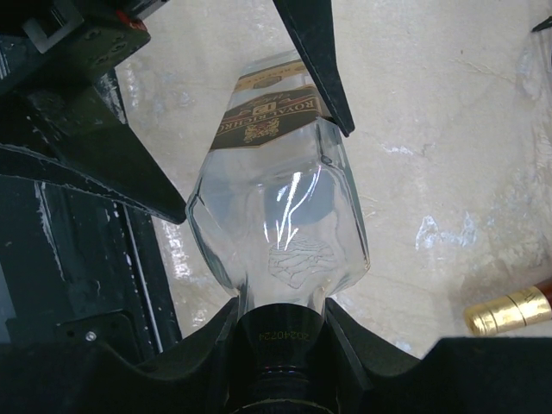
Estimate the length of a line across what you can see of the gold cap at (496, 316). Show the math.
Actual size ≈ 6.7 cm
Edge pixels: (468, 326), (547, 301)
Apparent size = sqrt((547 - 468)^2 + (326 - 301)^2) = 83 px
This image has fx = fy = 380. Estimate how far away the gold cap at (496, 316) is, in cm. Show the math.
Distance from the camera = focal length * actual size / apparent size = 380 * 6.7 / 83 = 30.7 cm
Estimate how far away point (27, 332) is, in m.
0.340
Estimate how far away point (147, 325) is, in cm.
34.9
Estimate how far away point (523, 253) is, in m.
0.355
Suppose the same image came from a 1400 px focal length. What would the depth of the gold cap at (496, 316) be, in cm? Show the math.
Distance from the camera = focal length * actual size / apparent size = 1400 * 6.7 / 83 = 113.0 cm
